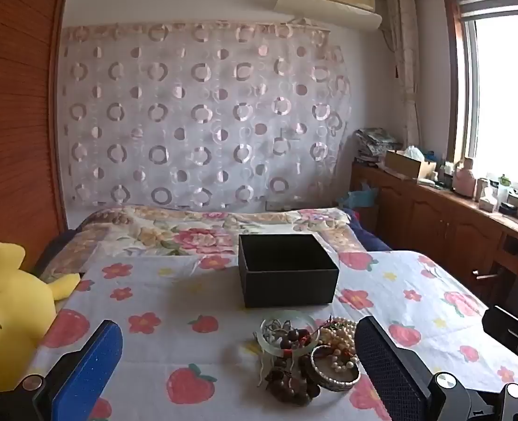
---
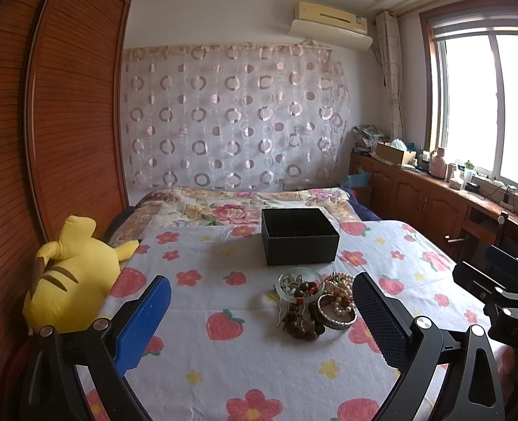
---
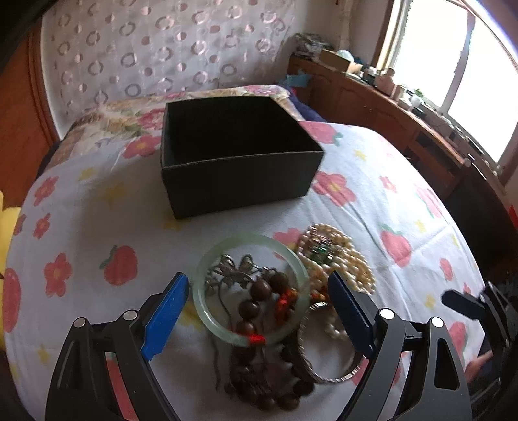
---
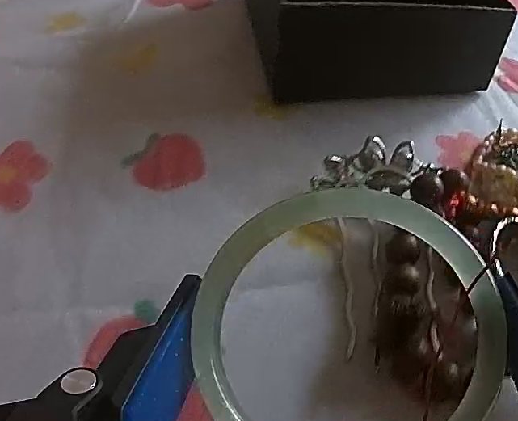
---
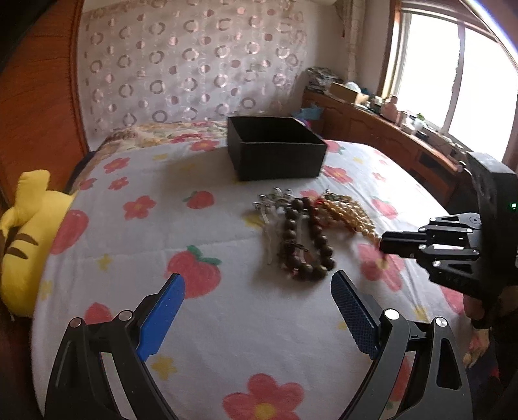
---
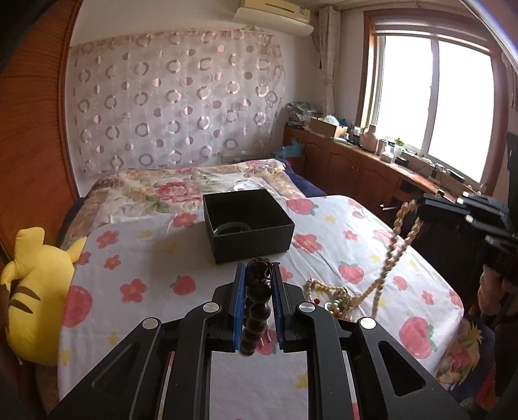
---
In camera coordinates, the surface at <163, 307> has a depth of 0.22 m.
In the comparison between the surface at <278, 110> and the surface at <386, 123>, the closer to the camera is the surface at <386, 123>.
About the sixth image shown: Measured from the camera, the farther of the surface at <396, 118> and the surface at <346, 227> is the surface at <396, 118>.
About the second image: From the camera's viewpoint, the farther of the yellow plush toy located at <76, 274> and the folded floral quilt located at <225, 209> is the folded floral quilt.
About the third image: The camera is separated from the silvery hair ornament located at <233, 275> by 0.13 m.
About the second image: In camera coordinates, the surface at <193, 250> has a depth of 0.43 m.
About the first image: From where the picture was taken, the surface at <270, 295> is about 0.37 m away.
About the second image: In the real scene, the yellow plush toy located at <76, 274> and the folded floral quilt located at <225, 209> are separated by 0.94 m, point to point.
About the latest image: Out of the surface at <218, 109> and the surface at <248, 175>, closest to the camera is the surface at <248, 175>.
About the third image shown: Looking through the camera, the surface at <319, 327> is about 0.12 m away.
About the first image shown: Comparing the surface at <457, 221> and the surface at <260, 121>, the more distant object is the surface at <260, 121>.
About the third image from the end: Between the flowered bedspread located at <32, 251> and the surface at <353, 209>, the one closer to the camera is the surface at <353, 209>.
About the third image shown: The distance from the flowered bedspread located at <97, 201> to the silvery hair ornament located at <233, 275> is 0.16 m.
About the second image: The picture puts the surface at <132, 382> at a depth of 0.16 m.
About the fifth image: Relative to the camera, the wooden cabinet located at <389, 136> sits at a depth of 1.16 m.
